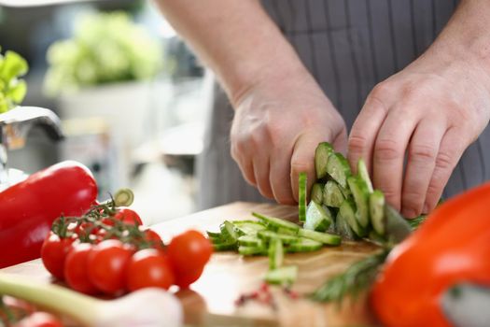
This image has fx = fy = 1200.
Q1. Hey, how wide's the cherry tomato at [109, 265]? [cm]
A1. 3 cm

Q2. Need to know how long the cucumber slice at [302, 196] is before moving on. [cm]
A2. 4 cm

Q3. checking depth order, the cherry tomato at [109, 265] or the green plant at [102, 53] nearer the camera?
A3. The cherry tomato

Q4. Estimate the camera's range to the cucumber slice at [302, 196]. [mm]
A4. 893 mm

